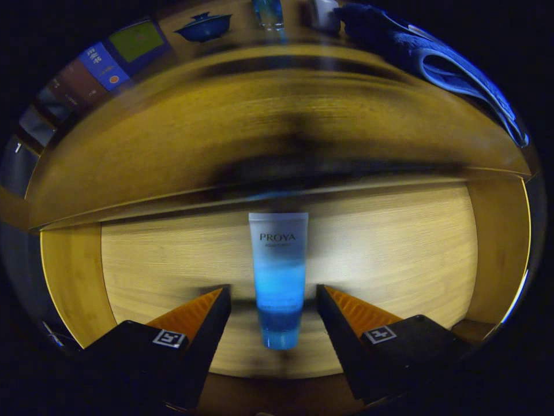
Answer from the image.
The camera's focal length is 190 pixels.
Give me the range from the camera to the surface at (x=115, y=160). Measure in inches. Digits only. 5.9
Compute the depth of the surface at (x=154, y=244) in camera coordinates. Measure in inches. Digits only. 6.3
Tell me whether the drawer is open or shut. The drawer is open.
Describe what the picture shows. A wide-angle view shows a gripper with orange and black jaws over an open wooden drawer holding a blue and white PROYA tube, with a blue pot-like item, boxes and a blue cloth-like item on the surface above.
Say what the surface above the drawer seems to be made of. It seems to be made of wood.
